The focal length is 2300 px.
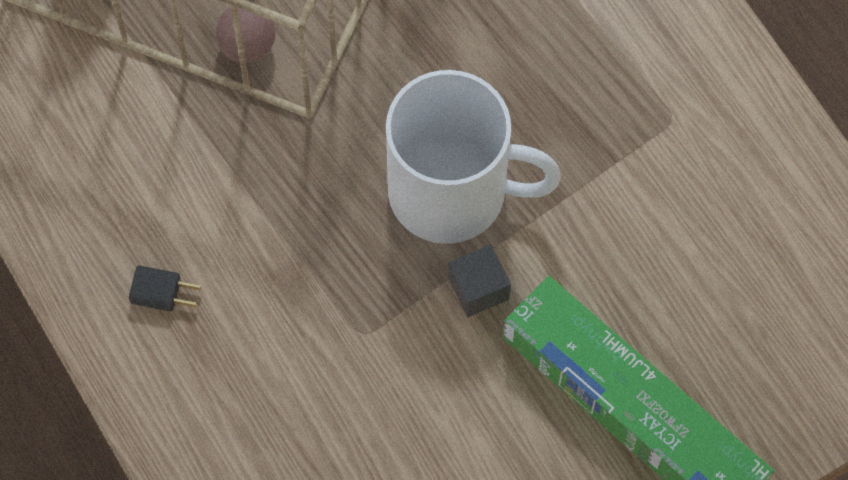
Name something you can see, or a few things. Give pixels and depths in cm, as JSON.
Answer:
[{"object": "cube", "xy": [479, 280], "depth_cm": 155.7}, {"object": "mug", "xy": [454, 146], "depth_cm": 162.3}]

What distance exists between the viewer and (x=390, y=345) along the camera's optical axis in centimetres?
157.5

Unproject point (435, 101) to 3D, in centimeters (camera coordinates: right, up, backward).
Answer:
(0.8, 9.4, -156.6)

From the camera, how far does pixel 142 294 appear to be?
1.571 meters

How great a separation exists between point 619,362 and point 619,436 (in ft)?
0.169

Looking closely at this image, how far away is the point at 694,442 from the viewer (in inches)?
59.54

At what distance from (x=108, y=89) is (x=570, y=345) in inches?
15.13

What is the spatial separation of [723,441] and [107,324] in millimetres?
427

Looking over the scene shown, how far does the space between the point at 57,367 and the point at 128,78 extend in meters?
0.888

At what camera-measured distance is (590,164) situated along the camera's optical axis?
162.2 cm

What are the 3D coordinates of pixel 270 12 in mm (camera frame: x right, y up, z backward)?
(-100, 148, -1499)

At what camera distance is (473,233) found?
5.232 ft

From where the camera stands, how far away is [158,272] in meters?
1.577

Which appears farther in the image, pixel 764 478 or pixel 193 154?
pixel 193 154

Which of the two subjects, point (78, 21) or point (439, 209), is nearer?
point (439, 209)

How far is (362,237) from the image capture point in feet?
5.257

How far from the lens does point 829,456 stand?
1.548 m
